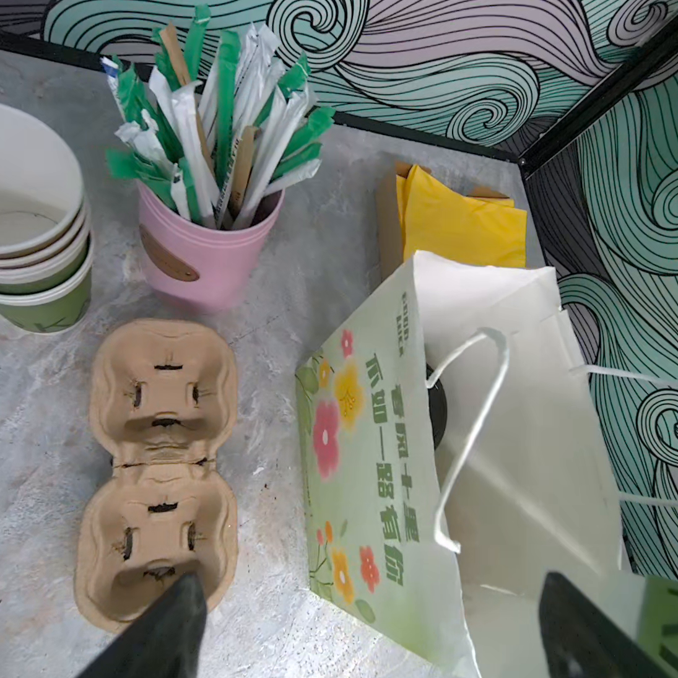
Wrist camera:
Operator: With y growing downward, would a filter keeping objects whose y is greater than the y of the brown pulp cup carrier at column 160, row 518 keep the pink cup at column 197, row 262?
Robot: No
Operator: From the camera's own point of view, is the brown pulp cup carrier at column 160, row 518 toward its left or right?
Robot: Left
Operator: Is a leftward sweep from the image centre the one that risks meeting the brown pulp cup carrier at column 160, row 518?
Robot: Yes
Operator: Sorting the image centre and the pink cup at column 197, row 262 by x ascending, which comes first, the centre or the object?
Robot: The object
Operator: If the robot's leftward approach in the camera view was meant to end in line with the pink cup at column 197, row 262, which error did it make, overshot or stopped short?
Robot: Stopped short
